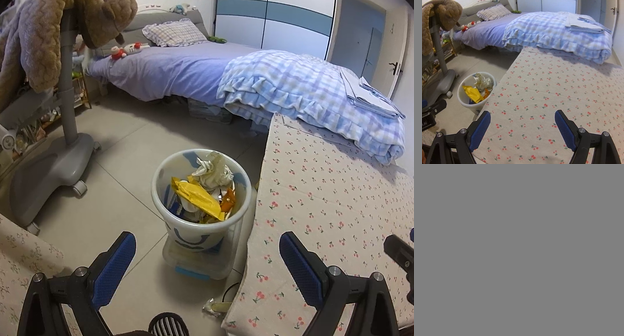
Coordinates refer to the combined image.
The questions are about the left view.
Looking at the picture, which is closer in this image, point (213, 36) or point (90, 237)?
point (90, 237)

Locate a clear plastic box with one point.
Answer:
(197, 262)

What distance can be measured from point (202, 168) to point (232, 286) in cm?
37.3

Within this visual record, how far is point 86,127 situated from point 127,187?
746 millimetres

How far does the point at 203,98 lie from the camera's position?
78.7cm

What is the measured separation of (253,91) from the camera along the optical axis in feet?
1.815

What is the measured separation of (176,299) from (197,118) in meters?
0.986

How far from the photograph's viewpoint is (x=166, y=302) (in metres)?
0.401

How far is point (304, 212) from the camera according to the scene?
11.26 inches

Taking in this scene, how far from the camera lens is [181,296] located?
0.416 meters

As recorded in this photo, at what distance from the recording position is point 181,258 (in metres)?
0.397

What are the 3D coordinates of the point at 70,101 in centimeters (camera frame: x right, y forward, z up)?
(-62.9, 60.8, 32.5)

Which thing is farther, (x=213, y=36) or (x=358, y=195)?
(x=213, y=36)

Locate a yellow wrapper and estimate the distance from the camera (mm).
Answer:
(197, 195), 323 mm

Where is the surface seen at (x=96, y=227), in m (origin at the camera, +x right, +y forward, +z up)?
(-0.424, 0.558, -0.217)

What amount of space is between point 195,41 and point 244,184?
180.4 cm

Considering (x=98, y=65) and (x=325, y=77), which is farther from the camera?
(x=98, y=65)

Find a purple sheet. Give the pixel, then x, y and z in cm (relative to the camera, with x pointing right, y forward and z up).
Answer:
(168, 68), at (-20.4, 82.2, 52.7)

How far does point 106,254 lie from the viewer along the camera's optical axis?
73 mm

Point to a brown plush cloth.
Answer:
[43, 33]

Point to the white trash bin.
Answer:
[172, 173]

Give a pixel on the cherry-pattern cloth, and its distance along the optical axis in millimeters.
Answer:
[345, 208], 294 millimeters

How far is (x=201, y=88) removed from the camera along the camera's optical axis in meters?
0.760
